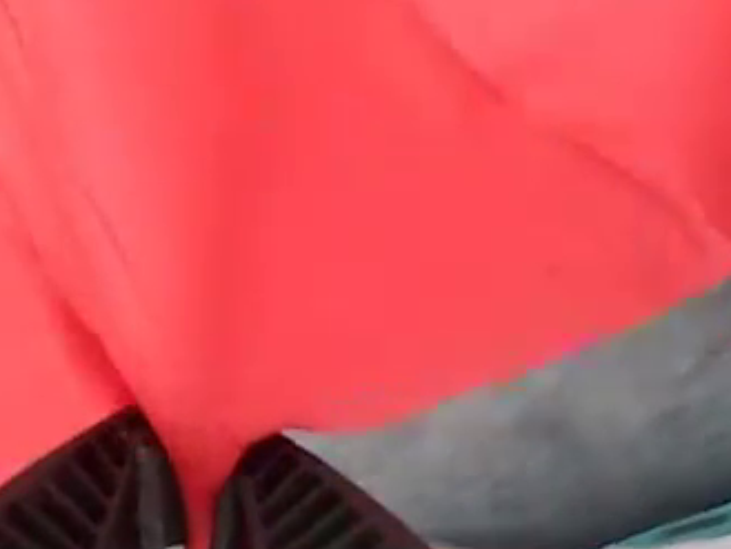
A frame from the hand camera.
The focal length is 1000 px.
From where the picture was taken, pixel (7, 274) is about 219 millimeters away.
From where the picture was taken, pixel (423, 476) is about 266 millimeters away.
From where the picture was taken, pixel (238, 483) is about 118 millimeters away.
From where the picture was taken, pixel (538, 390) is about 263 millimeters away.
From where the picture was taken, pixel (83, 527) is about 103 millimeters away.
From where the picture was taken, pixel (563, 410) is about 265 millimeters away.
